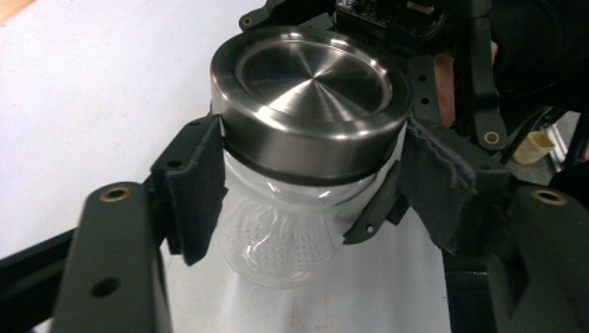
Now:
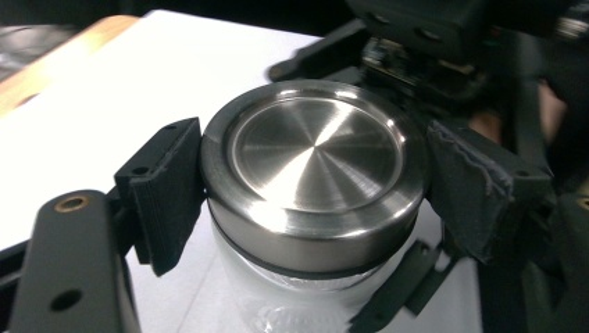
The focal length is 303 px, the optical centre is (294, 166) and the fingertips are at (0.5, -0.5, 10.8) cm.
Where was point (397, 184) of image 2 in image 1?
[381, 111]
